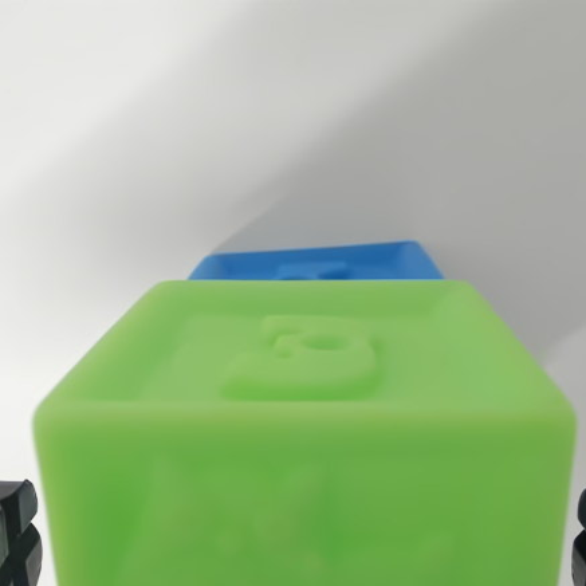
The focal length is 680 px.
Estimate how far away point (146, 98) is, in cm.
15.8
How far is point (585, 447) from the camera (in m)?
0.18
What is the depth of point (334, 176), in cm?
16.3
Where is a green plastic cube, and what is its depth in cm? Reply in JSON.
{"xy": [294, 461], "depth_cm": 6.9}
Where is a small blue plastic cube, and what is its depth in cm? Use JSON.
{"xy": [398, 260], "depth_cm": 15.7}
